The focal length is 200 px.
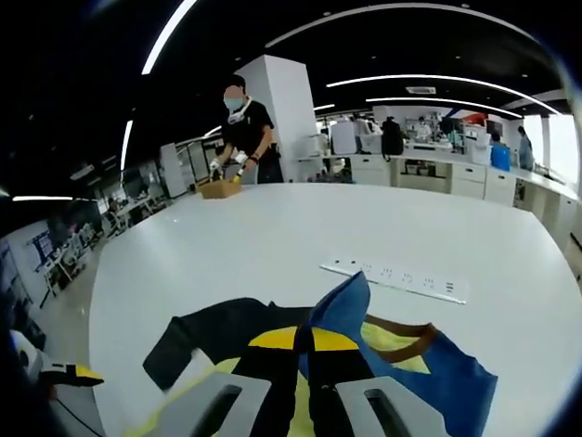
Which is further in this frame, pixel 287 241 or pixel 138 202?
pixel 138 202

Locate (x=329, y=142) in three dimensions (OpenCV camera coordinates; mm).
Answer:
(484, -1004, 2414)

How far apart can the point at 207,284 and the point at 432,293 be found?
18.26 inches

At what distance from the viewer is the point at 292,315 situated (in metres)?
0.286

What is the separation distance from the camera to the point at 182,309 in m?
0.339

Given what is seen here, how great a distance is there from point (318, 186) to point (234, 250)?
0.625 m

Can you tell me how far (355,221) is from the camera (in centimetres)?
56.9

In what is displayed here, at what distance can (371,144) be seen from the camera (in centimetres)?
198.6

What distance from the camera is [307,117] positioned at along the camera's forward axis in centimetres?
285.8

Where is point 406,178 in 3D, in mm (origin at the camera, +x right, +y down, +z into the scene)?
(2443, -912, 3664)

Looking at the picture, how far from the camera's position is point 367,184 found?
2.111m

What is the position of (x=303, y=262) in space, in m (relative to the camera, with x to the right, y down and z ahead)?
(0.029, 0.096, 0.427)

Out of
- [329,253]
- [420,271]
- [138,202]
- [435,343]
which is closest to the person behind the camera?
[435,343]

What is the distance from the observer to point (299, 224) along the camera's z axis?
615 millimetres

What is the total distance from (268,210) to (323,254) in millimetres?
418

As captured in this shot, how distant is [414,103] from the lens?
4.396 m

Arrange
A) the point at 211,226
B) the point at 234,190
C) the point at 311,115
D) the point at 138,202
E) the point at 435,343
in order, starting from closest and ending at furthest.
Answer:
1. the point at 435,343
2. the point at 211,226
3. the point at 234,190
4. the point at 311,115
5. the point at 138,202

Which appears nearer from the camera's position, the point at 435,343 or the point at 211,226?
the point at 435,343

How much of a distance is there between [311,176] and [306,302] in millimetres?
2766

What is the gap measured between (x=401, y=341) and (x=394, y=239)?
28.6 cm

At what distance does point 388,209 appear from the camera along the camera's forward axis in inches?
23.86

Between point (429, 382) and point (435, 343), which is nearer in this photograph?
point (429, 382)

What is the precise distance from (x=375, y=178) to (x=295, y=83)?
1972 millimetres
